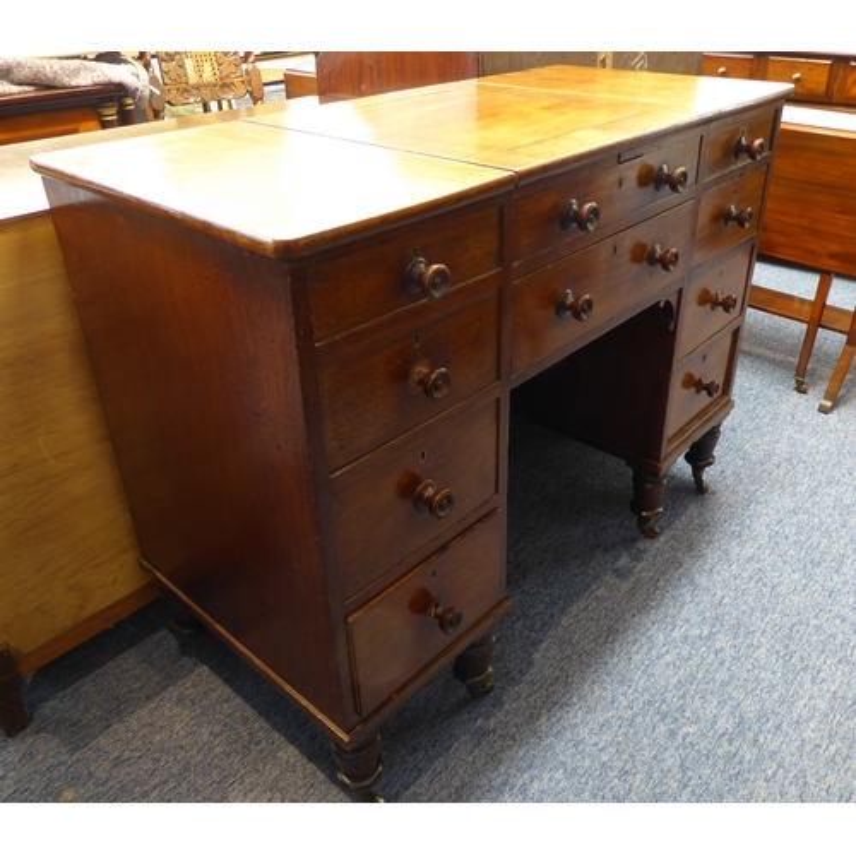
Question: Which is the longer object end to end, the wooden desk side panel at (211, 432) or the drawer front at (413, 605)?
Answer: The wooden desk side panel

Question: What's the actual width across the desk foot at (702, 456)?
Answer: 6 centimeters

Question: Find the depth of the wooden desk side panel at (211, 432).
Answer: 162 centimeters

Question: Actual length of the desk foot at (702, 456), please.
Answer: 13 centimeters

